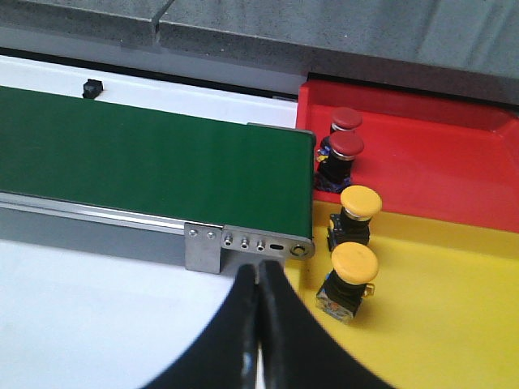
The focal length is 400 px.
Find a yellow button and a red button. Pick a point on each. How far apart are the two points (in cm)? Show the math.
Yellow button: at (355, 263), depth ≈ 31.8 cm
Red button: at (346, 117), depth ≈ 46.1 cm
Offset across the image ≈ 14.2 cm
Depth offset = 46.1 − 31.8 = 14.3 cm
Total distance = √(offset across the image² + depth offset²) = √(14.2² + 14.3²) = 20.2 cm
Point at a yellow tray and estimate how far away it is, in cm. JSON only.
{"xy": [436, 327], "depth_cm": 36.5}
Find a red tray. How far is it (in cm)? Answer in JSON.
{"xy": [439, 157], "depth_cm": 54.7}
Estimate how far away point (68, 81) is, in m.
0.60
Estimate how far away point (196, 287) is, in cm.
37.6
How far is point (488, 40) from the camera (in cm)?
62.4
